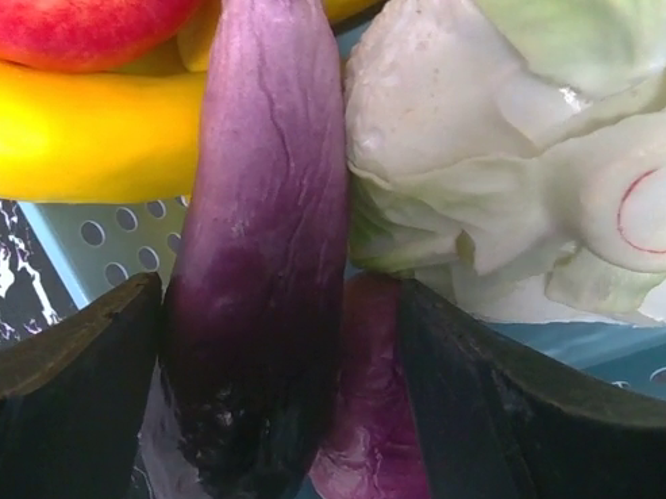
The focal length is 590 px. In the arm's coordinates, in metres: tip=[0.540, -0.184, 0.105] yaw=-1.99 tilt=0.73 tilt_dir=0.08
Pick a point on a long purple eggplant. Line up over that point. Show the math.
Long purple eggplant: pixel (238, 415)
Spot straight below the gripper: (276, 288)
Offset right in the image ≈ 0.003 m
Offset up in the image ≈ -0.019 m
Image right, in the arm's axes = (cos(yaw), sin(yaw)) = (cos(-1.99), sin(-1.99)) = (-0.407, -0.913)
Image up, in the arm's axes = (-sin(yaw), cos(yaw)) = (0.913, -0.407)
Move = offset right * image right + offset up * image up = 0.003 * (-0.407, -0.913) + (-0.019) * (0.913, -0.407) = (-0.019, 0.005) m
New position = tip + move = (0.540, -0.184) + (-0.019, 0.005) = (0.521, -0.179) m
Length of the move = sqrt((-0.019)^2 + 0.005^2) = 0.01965 m
Already lined up (within 0.02 m)? 0.01965 < 0.02, so yes
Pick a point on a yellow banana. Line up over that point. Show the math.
Yellow banana: pixel (23, 133)
Spot straight below the gripper: (276, 288)
Offset right in the image ≈ -0.055 m
Offset up in the image ≈ 0.039 m
Image right, in the arm's axes = (cos(yaw), sin(yaw)) = (cos(-1.99), sin(-1.99)) = (-0.407, -0.913)
Image up, in the arm's axes = (-sin(yaw), cos(yaw)) = (0.913, -0.407)
Move = offset right * image right + offset up * image up = -0.055 * (-0.407, -0.913) + 0.039 * (0.913, -0.407) = (0.058, 0.034) m
New position = tip + move = (0.540, -0.184) + (0.058, 0.034) = (0.598, -0.150) m
Length of the move = sqrt(0.058^2 + 0.034^2) = 0.067 m
Already lined up (within 0.02 m)? 0.067 >= 0.02, so no
